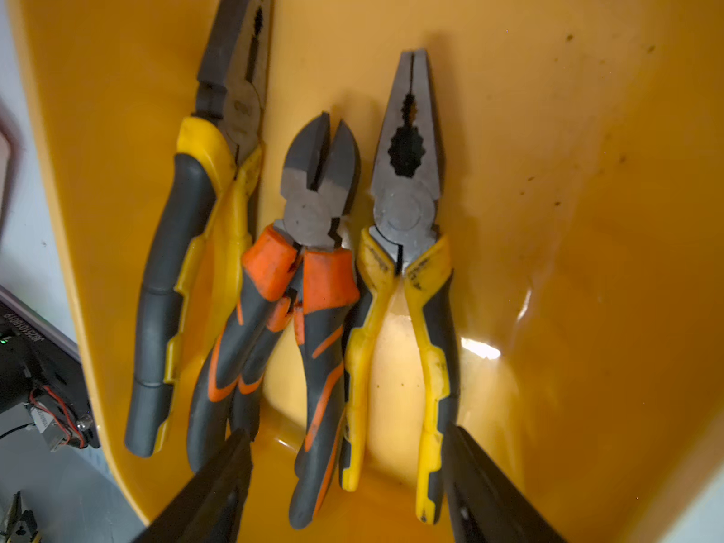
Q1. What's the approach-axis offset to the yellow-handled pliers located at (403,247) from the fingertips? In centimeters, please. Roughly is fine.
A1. Around 4 cm.

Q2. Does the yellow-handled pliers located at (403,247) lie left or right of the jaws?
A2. Right.

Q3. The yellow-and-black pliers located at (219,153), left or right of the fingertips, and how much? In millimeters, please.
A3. 51 mm to the left.

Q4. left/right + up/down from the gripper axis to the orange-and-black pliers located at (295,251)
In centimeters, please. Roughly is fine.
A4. 2 cm to the left / 4 cm up.

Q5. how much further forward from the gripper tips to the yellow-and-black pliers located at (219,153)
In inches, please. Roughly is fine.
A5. Around 2 in.

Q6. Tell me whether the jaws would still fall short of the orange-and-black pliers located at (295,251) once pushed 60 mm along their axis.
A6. No.

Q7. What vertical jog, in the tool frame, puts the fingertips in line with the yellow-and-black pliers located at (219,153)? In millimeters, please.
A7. 74 mm up.

